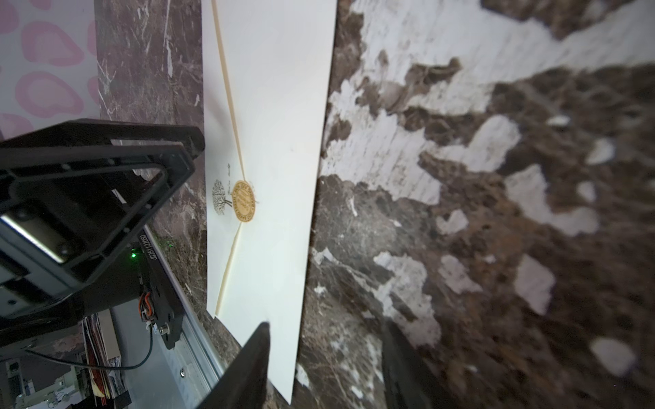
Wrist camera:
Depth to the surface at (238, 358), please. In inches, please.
Roughly 2.9 inches.
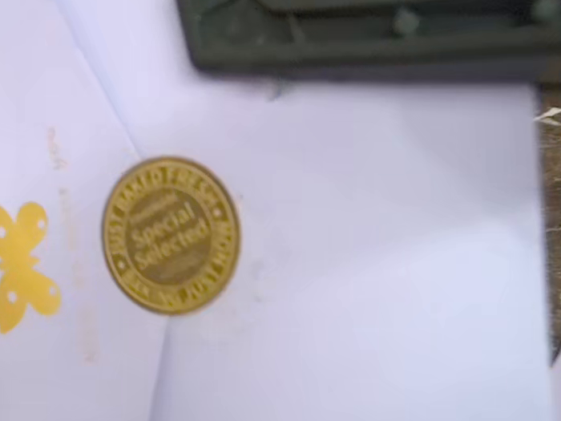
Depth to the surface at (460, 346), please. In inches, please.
Roughly 3.3 inches.
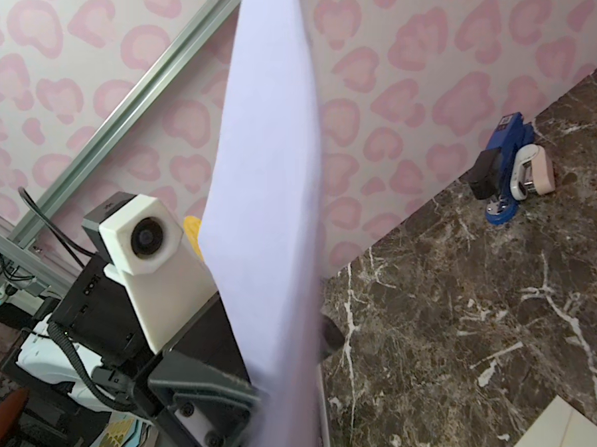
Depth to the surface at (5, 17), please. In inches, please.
Roughly 22.1 inches.
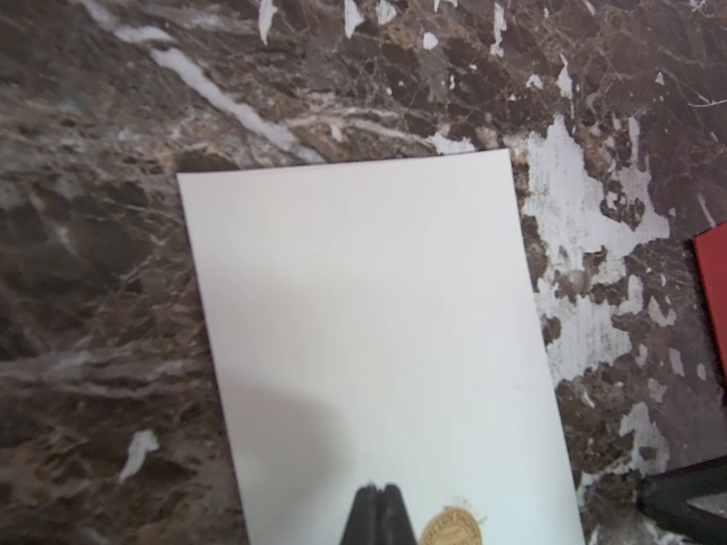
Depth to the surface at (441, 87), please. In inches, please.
Roughly 5.6 inches.
